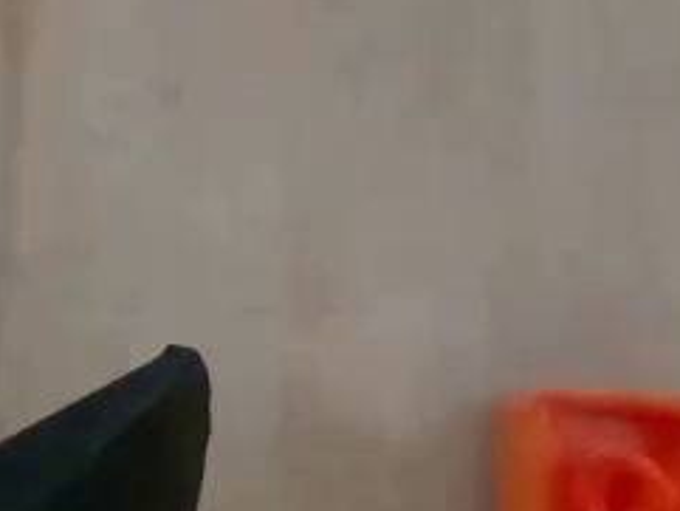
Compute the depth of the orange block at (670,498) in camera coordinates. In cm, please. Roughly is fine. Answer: About 14 centimeters
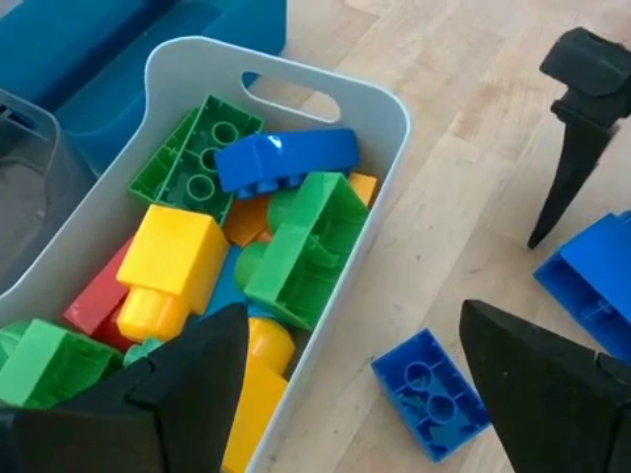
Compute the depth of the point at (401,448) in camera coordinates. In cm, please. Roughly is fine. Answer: About 20 centimeters
